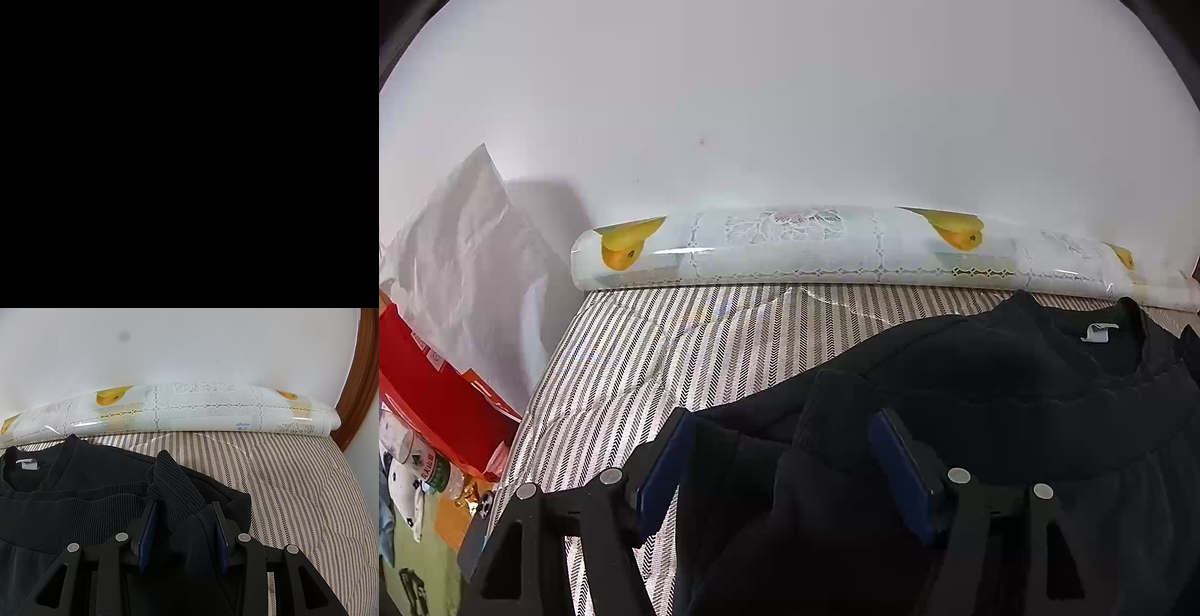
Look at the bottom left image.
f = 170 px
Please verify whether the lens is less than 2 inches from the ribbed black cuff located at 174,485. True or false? False.
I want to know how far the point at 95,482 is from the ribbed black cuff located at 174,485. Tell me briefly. Looks like 3.2 inches.
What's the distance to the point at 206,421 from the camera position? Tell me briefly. The camera is 7.5 inches from the point at 206,421.
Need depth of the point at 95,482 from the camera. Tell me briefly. Roughly 5.5 inches from the viewpoint.
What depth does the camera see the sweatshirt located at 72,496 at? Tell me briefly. Somewhere near 4.9 inches.
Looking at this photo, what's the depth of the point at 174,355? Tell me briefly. The depth is 6.8 inches.
